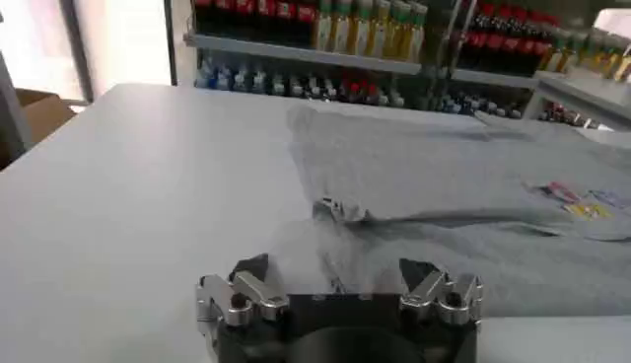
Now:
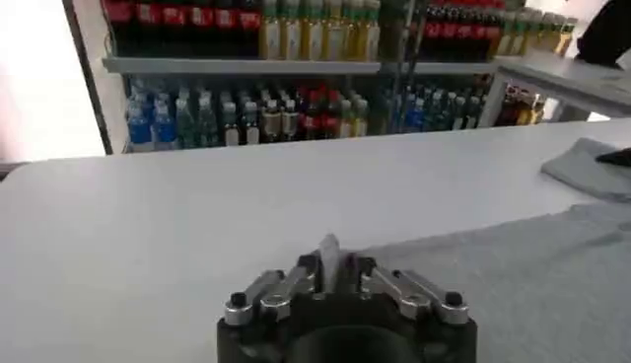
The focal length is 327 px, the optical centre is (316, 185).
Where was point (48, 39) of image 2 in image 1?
[148, 18]
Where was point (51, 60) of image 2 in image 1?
[147, 35]
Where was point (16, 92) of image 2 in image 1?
[117, 58]
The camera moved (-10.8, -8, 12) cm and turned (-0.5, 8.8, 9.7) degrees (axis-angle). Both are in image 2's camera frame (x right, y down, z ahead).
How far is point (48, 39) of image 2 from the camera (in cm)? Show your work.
Same point in image 1: (148, 18)
Lens distortion: small
Without the rotation = (148, 18) rotated by (0.5, -8.8, -9.7) degrees = (47, 35)
Shift in y = 35 - 39 = -4 px, too small to triangulate
Depth ≈ 137.1 cm
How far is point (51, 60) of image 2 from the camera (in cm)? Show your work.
Same point in image 1: (147, 35)
Lens distortion: small
Without the rotation = (147, 35) rotated by (0.5, -8.8, -9.7) degrees = (50, 54)
Shift in y = 54 - 60 = -6 px, too small to triangulate
Depth ≈ 141.3 cm
